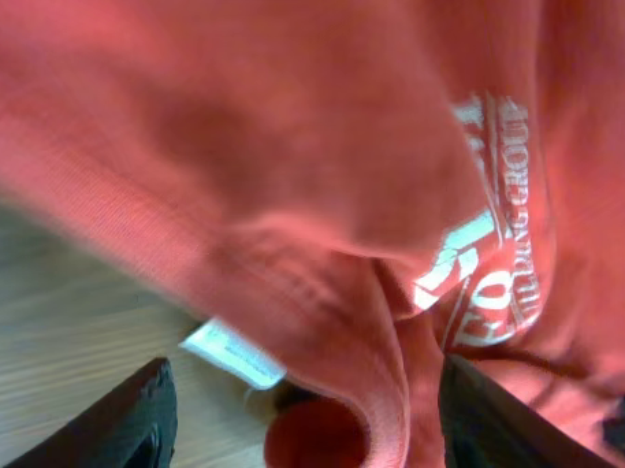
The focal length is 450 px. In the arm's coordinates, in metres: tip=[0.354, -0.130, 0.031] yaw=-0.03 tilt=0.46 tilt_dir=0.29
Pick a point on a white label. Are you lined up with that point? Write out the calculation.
White label: pixel (216, 344)
Where the gripper would land: (253, 304)
Gap right in the image ≈ -0.010 m
Gap up in the image ≈ -0.014 m
Image right, in the arm's axes = (cos(yaw), sin(yaw)) = (cos(-0.03), sin(-0.03)) = (1.000, -0.030)
Image up, in the arm's axes = (-sin(yaw), cos(yaw)) = (0.030, 1.000)
Move = gap right · image right + gap up · image up = -0.010 · (1.000, -0.030) + (-0.014) · (0.030, 1.000) = (-0.010, -0.014) m
New position = tip + move = (0.354, -0.130) + (-0.010, -0.014) = (0.344, -0.144) m
Length of the move = √((-0.010)² + (-0.014)²) = 0.017 m
Lined up (within 0.02 m)? 0.017 < 0.02, so yes
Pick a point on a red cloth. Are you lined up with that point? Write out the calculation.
Red cloth: pixel (341, 148)
Where the gripper would land: (253, 304)
Gap right in the image ≈ 0.030 m
Gap up in the image ≈ 0.042 m
Image right, in the arm's axes = (cos(yaw), sin(yaw)) = (cos(-0.03), sin(-0.03)) = (1.000, -0.030)
Image up, in the arm's axes = (-sin(yaw), cos(yaw)) = (0.030, 1.000)
Move = gap right · image right + gap up · image up = 0.030 · (1.000, -0.030) + 0.042 · (0.030, 1.000) = (0.031, 0.041) m
New position = tip + move = (0.354, -0.130) + (0.031, 0.041) = (0.385, -0.089) m
Length of the move = √(0.031² + 0.041²) = 0.051 m
Lined up (within 0.02 m)? 0.051 ≥ 0.02, so no
